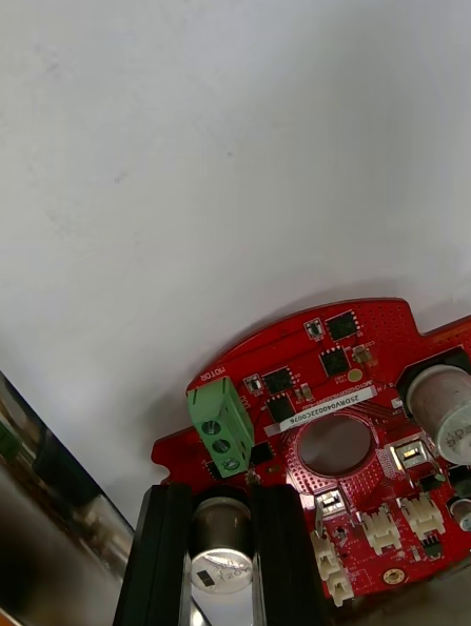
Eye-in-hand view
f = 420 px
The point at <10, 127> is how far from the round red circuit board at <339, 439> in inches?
Roughly 4.1 in
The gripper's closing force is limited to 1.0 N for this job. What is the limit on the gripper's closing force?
The gripper's closing force is limited to 1.0 N.
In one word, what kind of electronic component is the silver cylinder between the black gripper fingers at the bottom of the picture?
Capacitor
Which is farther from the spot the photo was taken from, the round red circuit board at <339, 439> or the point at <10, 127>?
The round red circuit board at <339, 439>
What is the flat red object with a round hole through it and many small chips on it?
A circuit board
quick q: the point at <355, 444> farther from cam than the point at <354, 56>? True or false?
True
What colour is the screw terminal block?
Green
